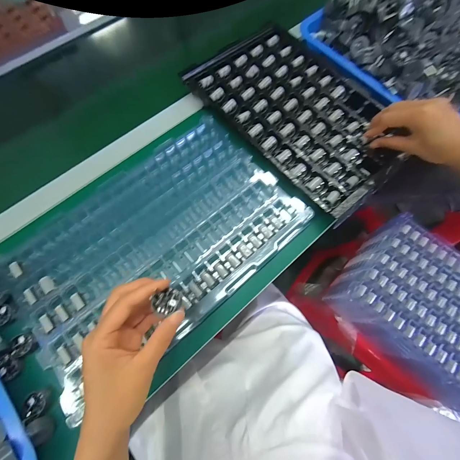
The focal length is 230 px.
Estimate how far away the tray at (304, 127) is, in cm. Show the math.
Edge pixels: (230, 46), (380, 186)
Real size ≈ 33.5 cm
Size in the image = √((380 - 230)² + (186 - 46)²) = 205 px
Depth = focal length · real size / size in the image = 230 · 33.5 / 205 = 37.6 cm
